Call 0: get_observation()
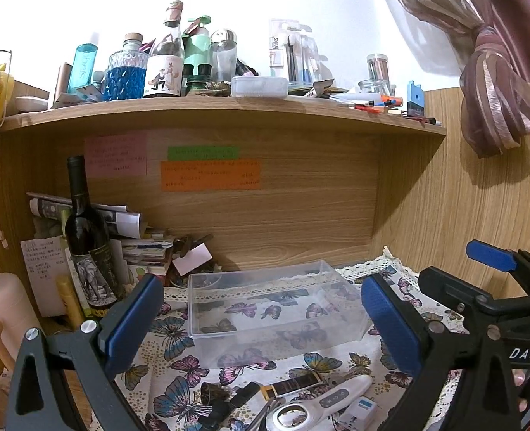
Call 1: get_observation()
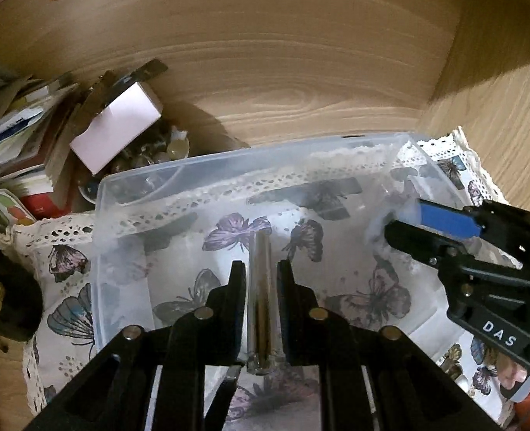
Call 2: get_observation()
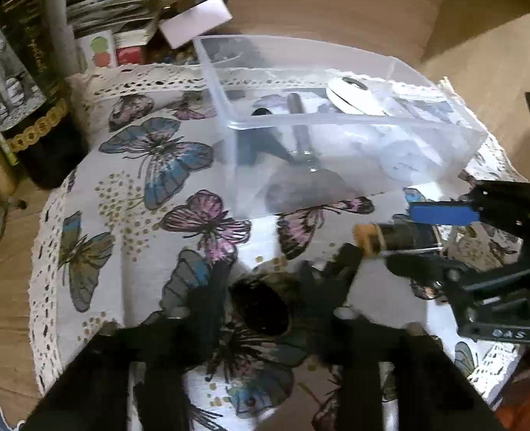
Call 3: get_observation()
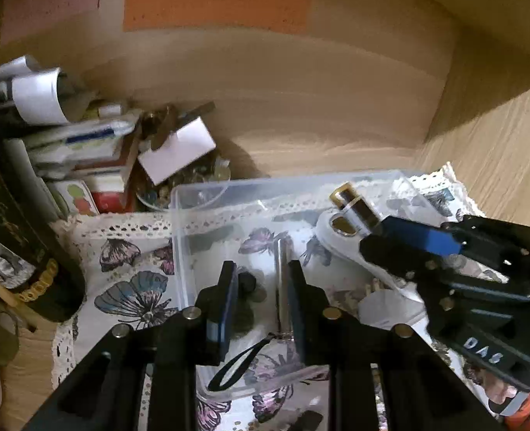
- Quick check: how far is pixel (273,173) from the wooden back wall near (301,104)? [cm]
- Around 11.2 cm.
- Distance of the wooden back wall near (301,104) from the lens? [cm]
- Around 29.3 cm.
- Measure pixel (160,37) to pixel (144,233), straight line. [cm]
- Around 20.6 cm.
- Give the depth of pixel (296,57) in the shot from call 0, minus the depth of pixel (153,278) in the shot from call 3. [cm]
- 21.6 cm.
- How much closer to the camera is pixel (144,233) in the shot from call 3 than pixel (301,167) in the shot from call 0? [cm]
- 31.5 cm.
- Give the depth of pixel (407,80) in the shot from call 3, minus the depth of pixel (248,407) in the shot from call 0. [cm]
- 7.9 cm.
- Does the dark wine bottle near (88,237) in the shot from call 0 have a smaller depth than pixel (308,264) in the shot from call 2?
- No.
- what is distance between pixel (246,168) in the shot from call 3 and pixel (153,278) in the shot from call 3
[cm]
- Around 20.3 cm.
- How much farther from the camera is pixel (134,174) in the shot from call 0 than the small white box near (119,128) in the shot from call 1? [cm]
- 28.9 cm.
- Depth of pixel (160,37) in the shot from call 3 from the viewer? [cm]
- Around 18.0 cm.
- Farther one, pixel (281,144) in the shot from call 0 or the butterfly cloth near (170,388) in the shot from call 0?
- Pixel (281,144) in the shot from call 0.
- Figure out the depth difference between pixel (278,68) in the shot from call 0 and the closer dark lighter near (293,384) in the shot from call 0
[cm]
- Around 16.8 cm.
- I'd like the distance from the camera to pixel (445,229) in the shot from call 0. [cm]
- Around 37.6 cm.
